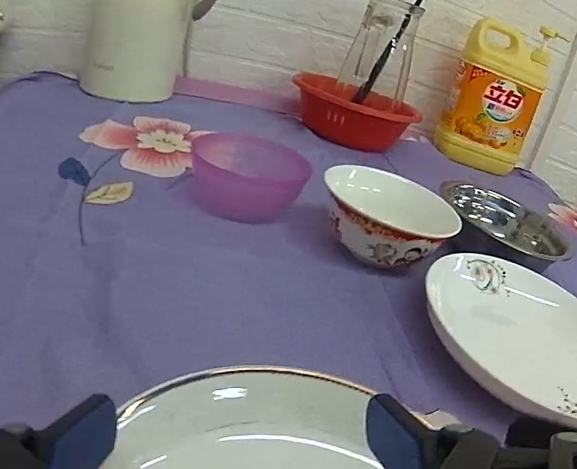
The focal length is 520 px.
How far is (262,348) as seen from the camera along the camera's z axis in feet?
0.909

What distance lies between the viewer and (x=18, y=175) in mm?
375

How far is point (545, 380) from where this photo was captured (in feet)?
1.043

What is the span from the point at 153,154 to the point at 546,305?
37.7 cm

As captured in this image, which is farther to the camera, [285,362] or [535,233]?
[535,233]

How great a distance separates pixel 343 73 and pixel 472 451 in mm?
621

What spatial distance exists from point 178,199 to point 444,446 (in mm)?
339

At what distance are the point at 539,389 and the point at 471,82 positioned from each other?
1.795ft

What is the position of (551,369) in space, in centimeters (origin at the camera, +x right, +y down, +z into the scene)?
(19.1, 9.4, 33.0)

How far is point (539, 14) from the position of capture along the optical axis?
0.776 meters

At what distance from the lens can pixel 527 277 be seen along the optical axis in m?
0.396

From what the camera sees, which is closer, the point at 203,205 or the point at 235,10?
the point at 203,205

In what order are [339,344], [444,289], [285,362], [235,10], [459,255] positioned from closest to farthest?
[285,362] → [339,344] → [444,289] → [459,255] → [235,10]

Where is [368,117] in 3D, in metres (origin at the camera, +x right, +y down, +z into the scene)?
(0.100, -0.147, 0.629)

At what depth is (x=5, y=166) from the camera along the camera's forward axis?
383 millimetres

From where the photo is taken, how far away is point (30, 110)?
510 millimetres

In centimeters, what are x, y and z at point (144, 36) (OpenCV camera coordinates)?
(-17.2, -24.6, 58.5)

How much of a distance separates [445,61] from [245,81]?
332 mm

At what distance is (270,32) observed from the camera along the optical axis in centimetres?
73.8

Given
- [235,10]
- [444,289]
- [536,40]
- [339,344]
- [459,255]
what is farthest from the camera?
[536,40]

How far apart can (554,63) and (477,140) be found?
0.893ft

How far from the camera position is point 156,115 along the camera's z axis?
0.586 m

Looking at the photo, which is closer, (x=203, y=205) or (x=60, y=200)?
(x=60, y=200)
